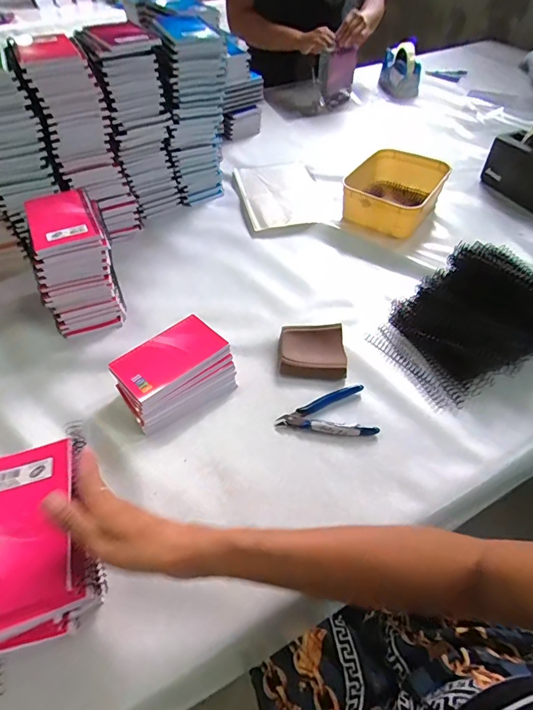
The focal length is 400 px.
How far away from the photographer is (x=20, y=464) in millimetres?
363

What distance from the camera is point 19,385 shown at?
536mm

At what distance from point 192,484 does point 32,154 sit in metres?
0.562

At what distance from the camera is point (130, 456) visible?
466 mm

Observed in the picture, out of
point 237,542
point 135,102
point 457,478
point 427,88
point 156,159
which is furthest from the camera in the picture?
point 427,88

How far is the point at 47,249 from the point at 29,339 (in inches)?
5.98

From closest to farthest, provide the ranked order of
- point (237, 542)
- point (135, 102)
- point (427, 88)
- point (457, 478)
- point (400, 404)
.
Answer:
1. point (237, 542)
2. point (457, 478)
3. point (400, 404)
4. point (135, 102)
5. point (427, 88)

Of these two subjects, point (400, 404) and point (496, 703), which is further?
point (400, 404)

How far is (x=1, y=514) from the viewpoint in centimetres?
33.4

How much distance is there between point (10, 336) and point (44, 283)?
12.2 cm

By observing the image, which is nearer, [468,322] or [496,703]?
[496,703]

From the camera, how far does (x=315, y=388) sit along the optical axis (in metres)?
0.524

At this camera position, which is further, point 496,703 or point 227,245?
point 227,245

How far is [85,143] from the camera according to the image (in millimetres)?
646

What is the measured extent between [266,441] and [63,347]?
335 mm

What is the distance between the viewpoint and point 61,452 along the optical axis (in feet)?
1.204

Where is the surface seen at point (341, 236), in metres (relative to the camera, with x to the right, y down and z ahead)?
(0.142, -0.225, 0.761)

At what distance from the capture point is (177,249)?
0.751 meters

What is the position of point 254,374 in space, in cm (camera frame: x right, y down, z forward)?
(-1.6, 2.7, 54.2)

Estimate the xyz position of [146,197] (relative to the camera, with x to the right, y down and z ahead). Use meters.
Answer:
(-0.237, -0.313, 0.797)

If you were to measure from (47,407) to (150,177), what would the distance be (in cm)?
49.0

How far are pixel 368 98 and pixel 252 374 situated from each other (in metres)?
1.128

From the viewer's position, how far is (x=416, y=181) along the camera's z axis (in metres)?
0.843
